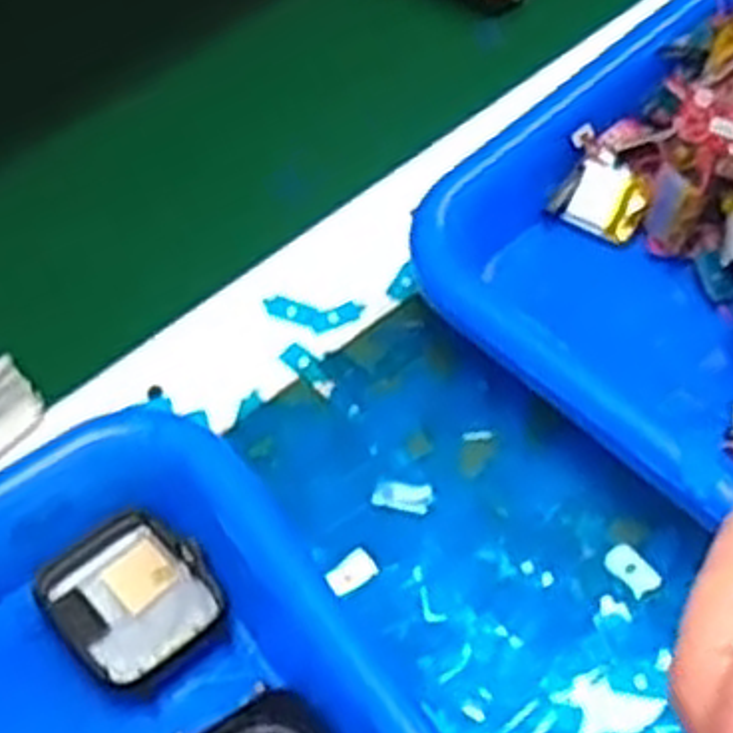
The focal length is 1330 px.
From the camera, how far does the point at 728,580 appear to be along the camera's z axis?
217mm

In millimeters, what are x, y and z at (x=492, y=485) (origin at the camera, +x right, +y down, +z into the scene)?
(34, 32, 358)

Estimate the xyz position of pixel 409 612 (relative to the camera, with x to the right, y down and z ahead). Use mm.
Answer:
(11, 63, 339)

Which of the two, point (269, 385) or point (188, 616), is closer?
point (188, 616)

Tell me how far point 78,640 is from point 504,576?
0.355 ft

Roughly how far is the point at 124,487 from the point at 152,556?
0.064 ft

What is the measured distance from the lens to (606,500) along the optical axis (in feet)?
1.149

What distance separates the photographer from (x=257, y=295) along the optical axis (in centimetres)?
40.0

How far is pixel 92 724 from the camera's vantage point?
12.93 inches

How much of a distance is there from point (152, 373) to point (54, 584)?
7.3cm

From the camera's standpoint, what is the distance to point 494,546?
0.348 metres

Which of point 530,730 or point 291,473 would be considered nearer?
point 530,730

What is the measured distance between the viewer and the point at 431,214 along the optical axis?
367mm

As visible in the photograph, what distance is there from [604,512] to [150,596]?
0.393 ft

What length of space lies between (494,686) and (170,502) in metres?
0.094

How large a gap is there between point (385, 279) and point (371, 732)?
145mm

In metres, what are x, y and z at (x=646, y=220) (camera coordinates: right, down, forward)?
(0.082, -0.043, 0.382)

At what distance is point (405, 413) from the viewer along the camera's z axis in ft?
1.229

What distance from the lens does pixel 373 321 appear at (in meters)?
0.393

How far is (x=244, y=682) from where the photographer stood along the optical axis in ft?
1.083
